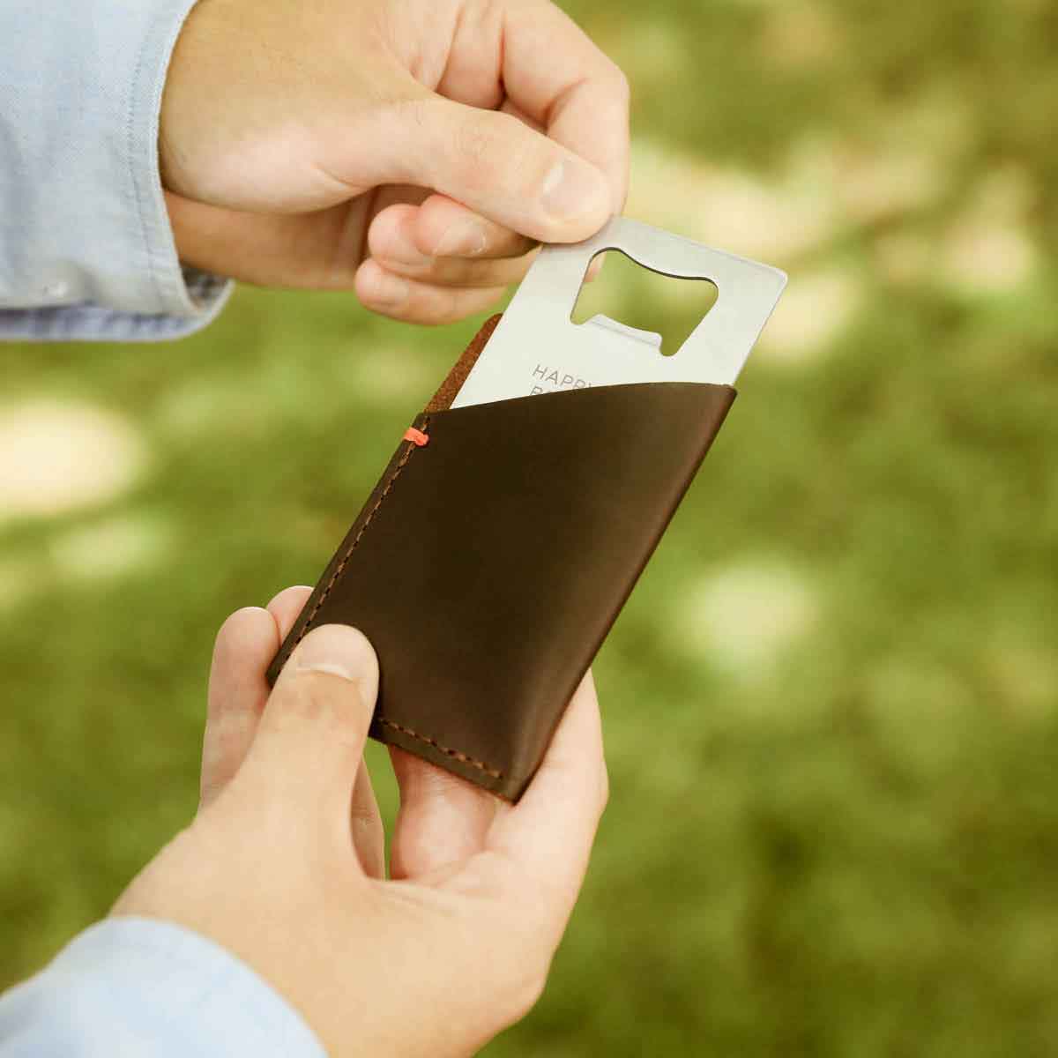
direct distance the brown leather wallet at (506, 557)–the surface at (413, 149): 4 in
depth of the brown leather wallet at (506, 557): 15 in
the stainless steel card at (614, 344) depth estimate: 16 in
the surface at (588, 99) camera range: 18 in
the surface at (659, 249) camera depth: 16 in
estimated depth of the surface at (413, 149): 17 in
